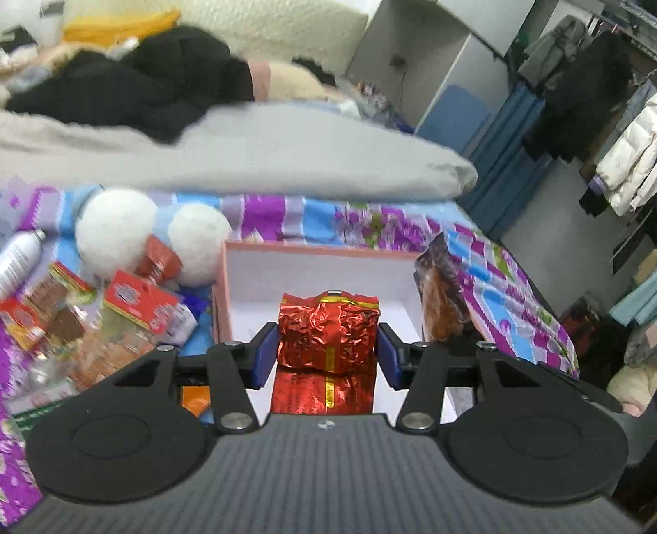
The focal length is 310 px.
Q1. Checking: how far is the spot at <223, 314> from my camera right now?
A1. 0.29 m from the camera.

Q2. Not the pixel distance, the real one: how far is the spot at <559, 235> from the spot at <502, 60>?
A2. They're about 1.35 m apart.

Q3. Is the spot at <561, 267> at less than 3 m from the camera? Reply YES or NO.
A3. YES

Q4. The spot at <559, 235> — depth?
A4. Roughly 1.82 m.

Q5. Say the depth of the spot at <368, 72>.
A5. Maybe 1.84 m.

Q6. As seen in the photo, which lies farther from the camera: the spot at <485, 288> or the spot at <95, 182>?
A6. I think the spot at <485, 288>.

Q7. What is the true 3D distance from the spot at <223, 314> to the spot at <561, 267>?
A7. About 2.41 m apart.

